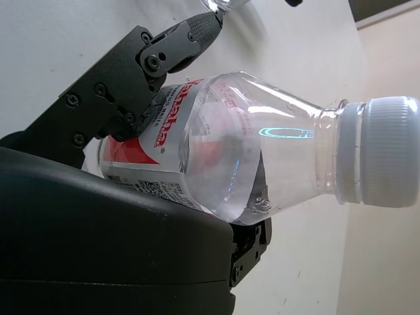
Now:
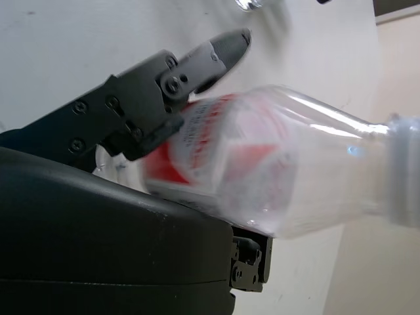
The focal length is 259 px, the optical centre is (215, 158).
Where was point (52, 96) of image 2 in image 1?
[20, 107]
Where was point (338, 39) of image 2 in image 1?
[316, 40]
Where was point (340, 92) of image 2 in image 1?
[326, 92]
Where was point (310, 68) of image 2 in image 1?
[290, 70]
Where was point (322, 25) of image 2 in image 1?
[297, 28]
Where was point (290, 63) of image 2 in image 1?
[267, 66]
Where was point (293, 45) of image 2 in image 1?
[269, 49]
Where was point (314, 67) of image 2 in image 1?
[293, 68]
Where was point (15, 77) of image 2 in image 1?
out of view
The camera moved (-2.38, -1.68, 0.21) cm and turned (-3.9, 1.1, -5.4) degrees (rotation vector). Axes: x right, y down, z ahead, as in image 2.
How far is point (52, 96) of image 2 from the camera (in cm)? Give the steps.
In image 1: (20, 107)
Lens distortion: small
With the camera's turn undone = (20, 107) rotated by (3.9, -1.1, 5.4) degrees = (15, 68)
Shift in x = 15 - 52 = -37 px
Pixels from centre = 15 - 215 = -200 px
Depth = (focal length · move right - pixels from centre · move ahead) / shift = (259 · (-2.38) - (-200) · 0.21) / (-37) = (-616.42 - (-42)) / (-37) = -574.42 / (-37) = 15.5 cm
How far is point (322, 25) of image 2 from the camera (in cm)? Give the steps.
In image 1: (297, 28)
Lens distortion: small
With the camera's turn undone = (297, 28) rotated by (3.9, -1.1, 5.4) degrees = (307, 15)
Shift in x = 307 - 322 = -15 px
Pixels from centre = 307 - 215 = 92 px
Depth = (focal length · move right - pixels from centre · move ahead) / shift = (259 · (-2.38) - 92 · 0.21) / (-15) = (-616.42 - 19.32) / (-15) = -635.74 / (-15) = 42.4 cm
